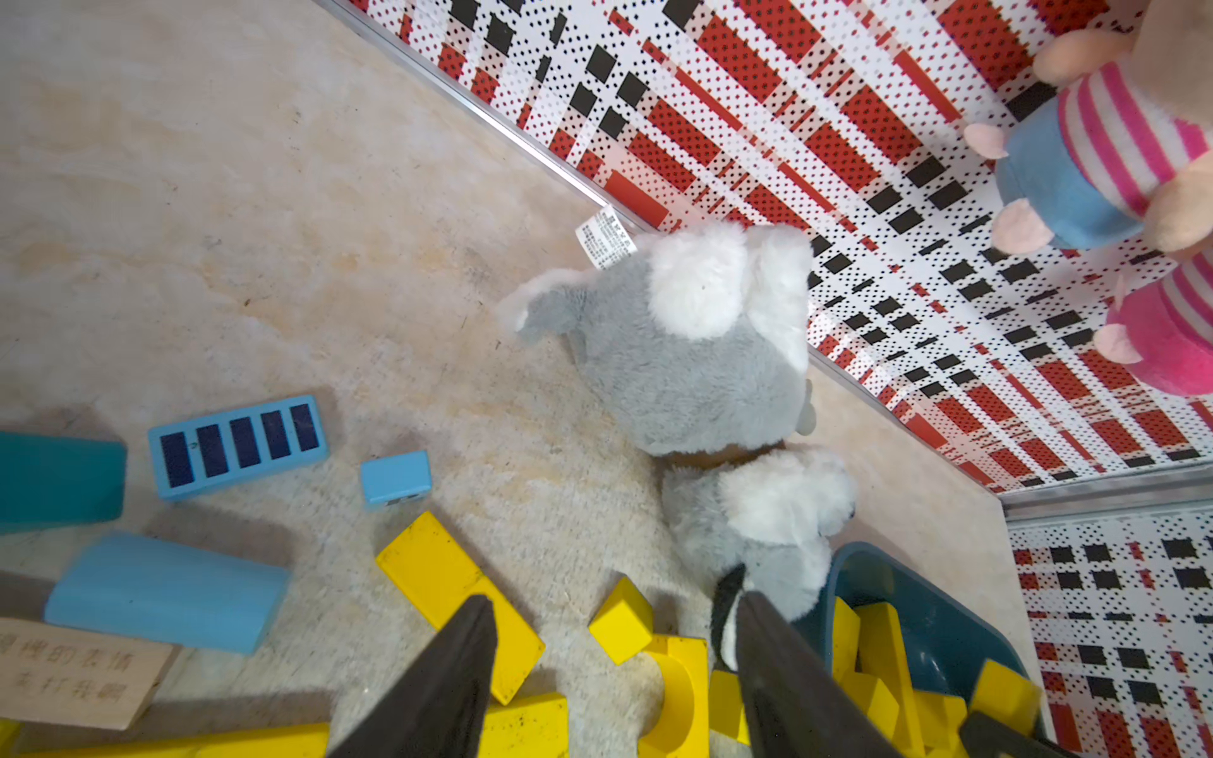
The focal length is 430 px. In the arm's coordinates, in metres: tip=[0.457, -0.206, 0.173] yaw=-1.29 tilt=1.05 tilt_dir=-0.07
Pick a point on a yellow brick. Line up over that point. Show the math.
Yellow brick: at (621, 627)
Going straight down, the gripper lands at: (450, 614)
Gap right in the image ≈ 0.093 m
Gap up in the image ≈ -0.006 m
Image right, in the arm's axes = (cos(yaw), sin(yaw)) = (cos(-1.29), sin(-1.29)) = (0.277, -0.961)
Image up, in the arm's axes = (-sin(yaw), cos(yaw)) = (0.961, 0.277)
Move = gap right * image right + gap up * image up = 0.093 * (0.277, -0.961) + (-0.006) * (0.961, 0.277) = (0.020, -0.091) m
Goal = tip + move = (0.457, -0.206) + (0.020, -0.091) = (0.477, -0.297) m
Distance to move = sqrt(0.020^2 + (-0.091)^2) = 0.093 m
Lined up before the move (within 0.02 m)? 0.093 >= 0.02, so no
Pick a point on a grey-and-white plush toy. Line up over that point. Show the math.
Grey-and-white plush toy: at (684, 324)
Going straight down, the gripper lands at: (450, 614)
Gap right in the image ≈ 0.077 m
Gap up in the image ≈ 0.131 m
Image right, in the arm's axes = (cos(yaw), sin(yaw)) = (cos(-1.29), sin(-1.29)) = (0.277, -0.961)
Image up, in the arm's axes = (-sin(yaw), cos(yaw)) = (0.961, 0.277)
Move = gap right * image right + gap up * image up = 0.077 * (0.277, -0.961) + 0.131 * (0.961, 0.277) = (0.147, -0.038) m
Goal = tip + move = (0.457, -0.206) + (0.147, -0.038) = (0.604, -0.244) m
Distance to move = sqrt(0.147^2 + (-0.038)^2) = 0.152 m
Lined up before the move (within 0.02 m)? 0.152 >= 0.02, so no
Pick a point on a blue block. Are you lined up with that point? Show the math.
Blue block: at (145, 588)
Going straight down, the gripper lands at: (450, 614)
Gap right in the image ≈ -0.112 m
Gap up in the image ≈ 0.007 m
Image right, in the arm's axes = (cos(yaw), sin(yaw)) = (cos(-1.29), sin(-1.29)) = (0.277, -0.961)
Image up, in the arm's axes = (-sin(yaw), cos(yaw)) = (0.961, 0.277)
Move = gap right * image right + gap up * image up = -0.112 * (0.277, -0.961) + 0.007 * (0.961, 0.277) = (-0.024, 0.110) m
Goal = tip + move = (0.457, -0.206) + (-0.024, 0.110) = (0.433, -0.096) m
Distance to move = sqrt((-0.024)^2 + 0.110^2) = 0.113 m
Lined up (within 0.02 m)? 0.113 >= 0.02, so no
